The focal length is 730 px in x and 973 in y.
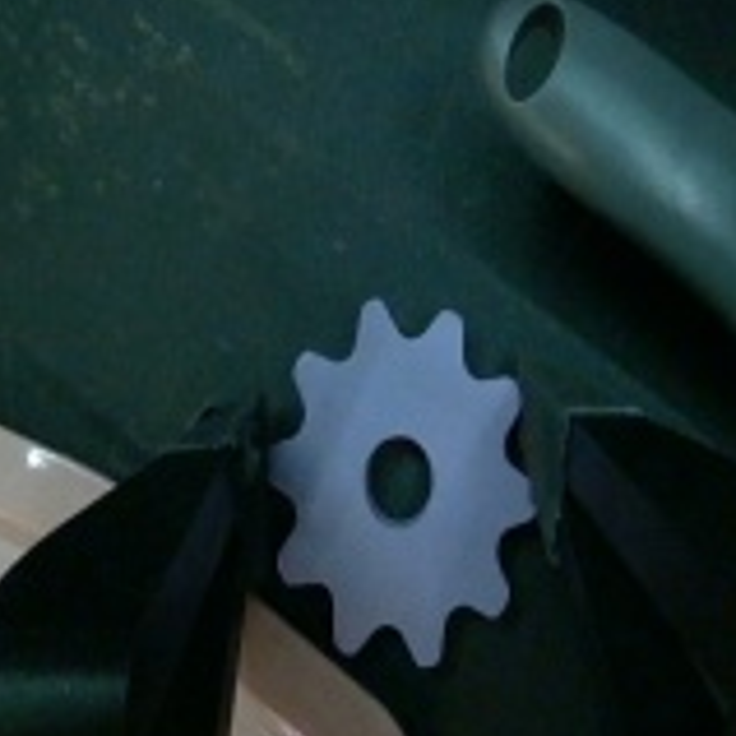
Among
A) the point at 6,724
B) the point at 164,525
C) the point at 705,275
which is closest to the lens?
the point at 6,724

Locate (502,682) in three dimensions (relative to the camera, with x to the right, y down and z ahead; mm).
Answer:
(27, 47, 147)

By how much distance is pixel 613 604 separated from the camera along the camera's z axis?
0.117 metres

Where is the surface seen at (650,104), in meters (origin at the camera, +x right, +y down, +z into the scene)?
(0.044, -0.031, 0.112)

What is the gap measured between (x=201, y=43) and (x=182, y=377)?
0.182ft

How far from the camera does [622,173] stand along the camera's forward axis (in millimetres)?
112

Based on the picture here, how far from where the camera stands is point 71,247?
161mm

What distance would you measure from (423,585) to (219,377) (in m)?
0.054

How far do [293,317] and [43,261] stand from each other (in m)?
0.058

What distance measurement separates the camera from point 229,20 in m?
0.158

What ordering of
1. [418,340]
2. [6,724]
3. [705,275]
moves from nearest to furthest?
[6,724] → [705,275] → [418,340]

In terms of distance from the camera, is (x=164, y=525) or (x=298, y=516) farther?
(x=298, y=516)

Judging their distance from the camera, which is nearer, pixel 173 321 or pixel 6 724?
pixel 6 724

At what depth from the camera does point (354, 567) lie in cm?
14.6

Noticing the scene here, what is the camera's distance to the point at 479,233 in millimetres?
151

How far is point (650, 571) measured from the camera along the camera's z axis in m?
0.092

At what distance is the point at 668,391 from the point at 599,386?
0.044ft

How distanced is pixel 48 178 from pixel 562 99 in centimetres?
11.4

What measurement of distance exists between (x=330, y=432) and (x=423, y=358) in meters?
0.022

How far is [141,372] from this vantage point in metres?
0.158

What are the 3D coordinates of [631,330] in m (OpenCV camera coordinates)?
(0.053, -0.006, 0.147)

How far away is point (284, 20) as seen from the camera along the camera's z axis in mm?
157

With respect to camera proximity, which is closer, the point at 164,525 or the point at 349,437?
the point at 164,525
